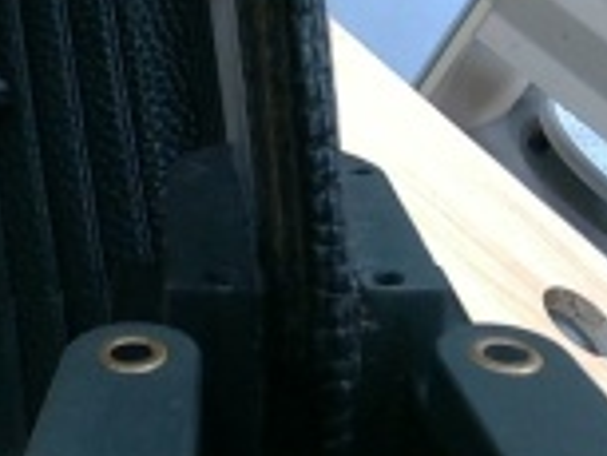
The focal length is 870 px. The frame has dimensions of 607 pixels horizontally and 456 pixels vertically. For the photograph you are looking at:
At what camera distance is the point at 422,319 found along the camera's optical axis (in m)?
0.078

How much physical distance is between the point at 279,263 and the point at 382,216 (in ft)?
0.058

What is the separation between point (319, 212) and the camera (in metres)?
0.074

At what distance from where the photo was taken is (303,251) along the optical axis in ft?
0.243

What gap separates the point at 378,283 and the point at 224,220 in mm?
18

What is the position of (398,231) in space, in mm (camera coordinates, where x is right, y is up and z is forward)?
(9, 0, 87)

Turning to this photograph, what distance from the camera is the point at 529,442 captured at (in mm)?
64

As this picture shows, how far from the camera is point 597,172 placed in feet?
6.280

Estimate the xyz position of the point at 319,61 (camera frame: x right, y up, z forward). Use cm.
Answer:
(0.1, 1.4, 7.4)

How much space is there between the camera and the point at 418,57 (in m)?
1.611

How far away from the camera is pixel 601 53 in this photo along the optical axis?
56.53 inches

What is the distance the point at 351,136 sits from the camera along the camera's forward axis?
1.757 feet

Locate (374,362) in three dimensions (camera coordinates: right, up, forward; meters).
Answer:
(0.006, -0.012, 0.078)

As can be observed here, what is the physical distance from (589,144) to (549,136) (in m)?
0.091

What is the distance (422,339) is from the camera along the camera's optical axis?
78 millimetres
